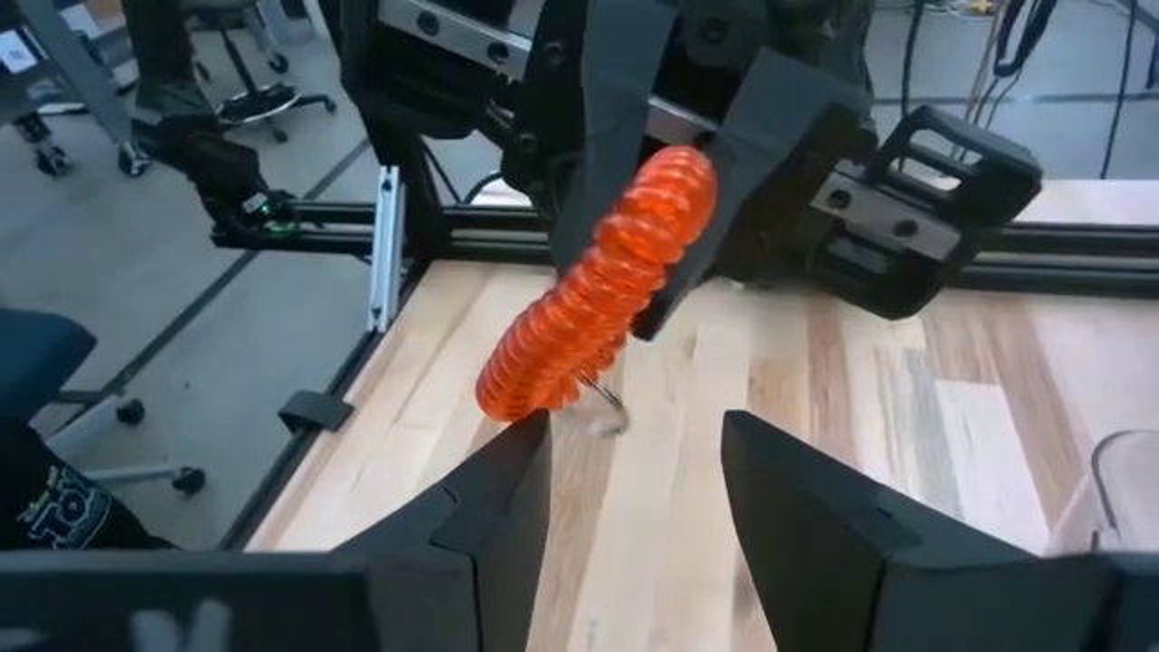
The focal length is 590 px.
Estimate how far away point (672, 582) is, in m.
0.346
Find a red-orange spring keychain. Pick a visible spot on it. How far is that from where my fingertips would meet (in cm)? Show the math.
Where the fingertips would meet: at (638, 429), depth: about 10.9 cm
Red-orange spring keychain: at (562, 343), depth: about 9.1 cm
Forward = object depth - fingertip depth = 9.1 - 10.9 = -1.8 cm
Right of the fingertips: about -1.3 cm
Down from the fingertips: about -1.6 cm
Straight-line distance = sqrt(forward^2 + right^2 + down^2) = sqrt((-1.8)^2 + (-1.3)^2 + (-1.6)^2) = 2.7 cm
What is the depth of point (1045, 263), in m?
0.478
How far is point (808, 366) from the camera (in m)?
0.452
